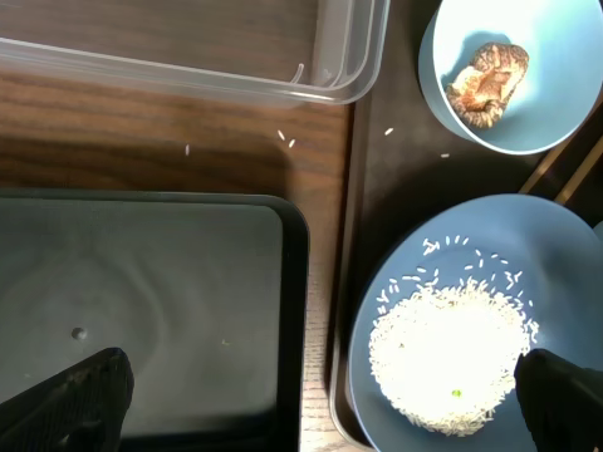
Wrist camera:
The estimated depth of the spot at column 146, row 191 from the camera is 25 centimeters.
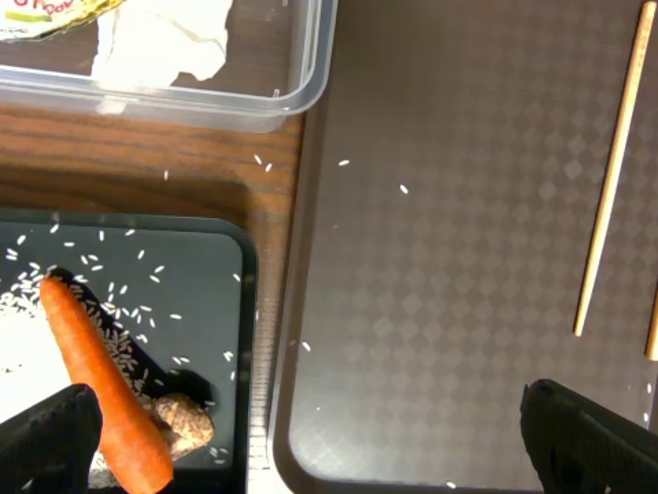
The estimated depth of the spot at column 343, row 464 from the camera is 30 centimeters.
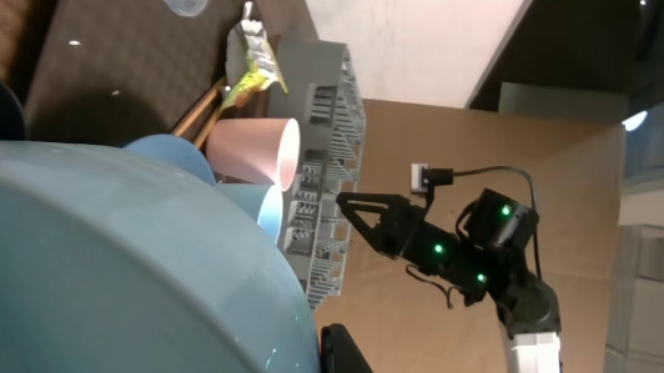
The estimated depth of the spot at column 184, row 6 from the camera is 19 centimeters.
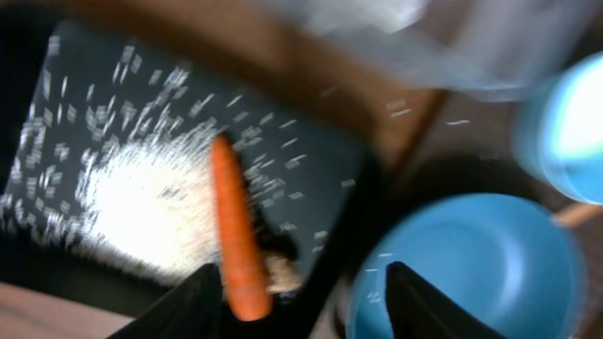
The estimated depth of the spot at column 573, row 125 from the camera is 28 centimeters.
